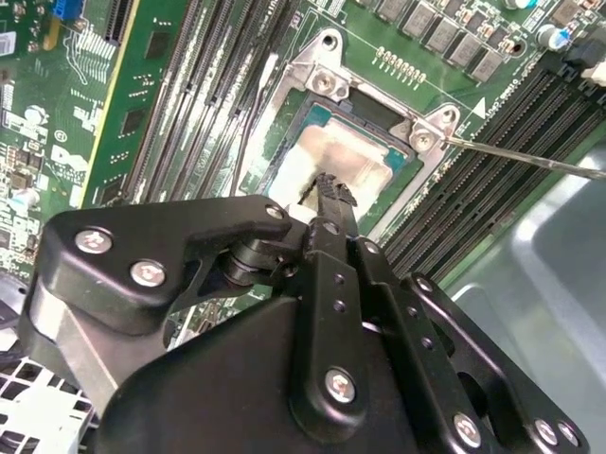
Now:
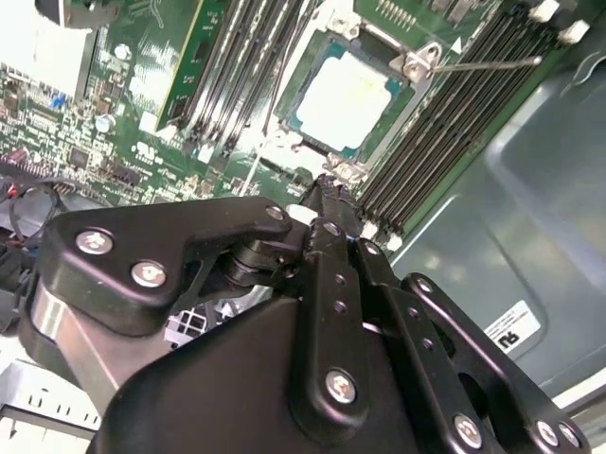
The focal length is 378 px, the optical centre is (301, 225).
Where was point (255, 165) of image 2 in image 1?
hidden
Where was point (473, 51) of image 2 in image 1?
[503, 117]
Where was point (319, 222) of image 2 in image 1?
on the gripper
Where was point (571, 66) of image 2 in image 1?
out of view
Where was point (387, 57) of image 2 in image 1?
[388, 122]
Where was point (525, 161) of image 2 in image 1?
[569, 261]
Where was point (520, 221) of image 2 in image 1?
[568, 356]
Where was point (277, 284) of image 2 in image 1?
on the gripper
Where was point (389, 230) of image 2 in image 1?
hidden
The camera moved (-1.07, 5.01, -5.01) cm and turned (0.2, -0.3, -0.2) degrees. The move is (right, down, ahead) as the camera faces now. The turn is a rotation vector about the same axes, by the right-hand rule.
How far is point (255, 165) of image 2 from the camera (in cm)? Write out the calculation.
Match in image 1: hidden, so can't triangulate
Estimated depth ≈ 24.2 cm
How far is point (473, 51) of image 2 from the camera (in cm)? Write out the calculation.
Match in image 1: (503, 117)
Lens distortion: small
Corrected for the turn = (503, 117) rotated by (-0.2, 0.3, 0.2) degrees = (506, 119)
Disparity in y = 119 − 51 = 68 px
Pixels from centre = 119 − 225 = -106 px
Depth = (focal length × move down − pixels from centre × move ahead) / disparity = (378 × 5.01 − (-106) × (-5.01)) / 68 = (1893.78 − 531.06) / 68 = 1362.72 / 68 = 20.0 cm
